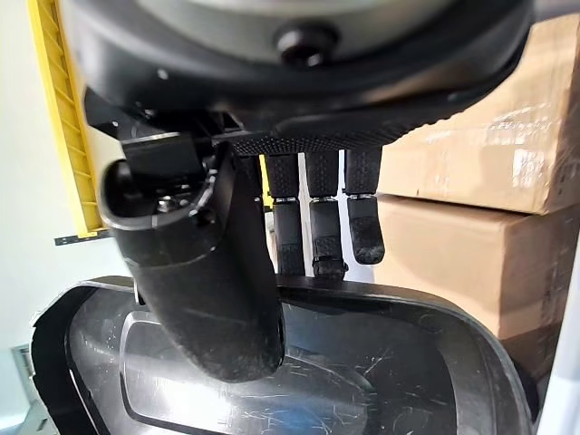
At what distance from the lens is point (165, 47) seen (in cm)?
4.2

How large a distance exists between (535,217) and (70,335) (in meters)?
0.468

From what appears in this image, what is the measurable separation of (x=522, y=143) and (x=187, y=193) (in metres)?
0.388

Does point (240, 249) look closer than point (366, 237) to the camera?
Yes

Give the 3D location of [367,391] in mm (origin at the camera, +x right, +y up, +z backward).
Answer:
(36, -75, -125)

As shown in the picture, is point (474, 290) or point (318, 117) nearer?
point (318, 117)

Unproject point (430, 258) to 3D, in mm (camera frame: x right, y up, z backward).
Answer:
(219, -50, -427)

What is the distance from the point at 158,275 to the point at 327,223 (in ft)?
0.353

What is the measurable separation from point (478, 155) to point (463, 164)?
0.019m

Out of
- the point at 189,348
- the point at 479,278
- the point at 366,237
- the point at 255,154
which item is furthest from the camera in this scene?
the point at 479,278

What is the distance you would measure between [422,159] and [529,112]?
0.129m

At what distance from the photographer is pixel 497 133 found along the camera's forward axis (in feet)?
1.072

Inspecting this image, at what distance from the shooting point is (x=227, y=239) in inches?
2.41

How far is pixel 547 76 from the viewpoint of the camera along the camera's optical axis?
28.4cm

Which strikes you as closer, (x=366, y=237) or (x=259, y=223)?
(x=259, y=223)

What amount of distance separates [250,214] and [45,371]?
0.213 meters

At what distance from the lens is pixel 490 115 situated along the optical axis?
330 millimetres

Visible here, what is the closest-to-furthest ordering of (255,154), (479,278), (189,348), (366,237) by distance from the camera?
(189,348) < (255,154) < (366,237) < (479,278)

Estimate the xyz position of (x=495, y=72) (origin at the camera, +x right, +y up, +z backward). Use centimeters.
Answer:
(3.8, 2.8, -5.0)

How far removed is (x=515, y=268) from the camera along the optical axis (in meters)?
0.337

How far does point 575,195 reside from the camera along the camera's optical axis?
31.6 cm

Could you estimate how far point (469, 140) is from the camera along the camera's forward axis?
352mm

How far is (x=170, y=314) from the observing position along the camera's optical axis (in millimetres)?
67
